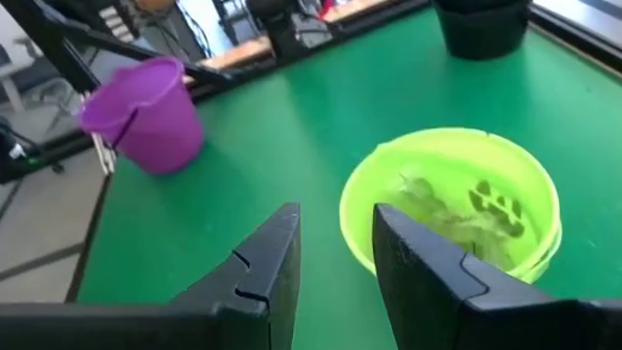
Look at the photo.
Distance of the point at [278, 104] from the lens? 65.2 centimeters.
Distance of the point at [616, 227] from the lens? 33.6 centimeters.
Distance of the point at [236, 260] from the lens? 7.4 centimeters.
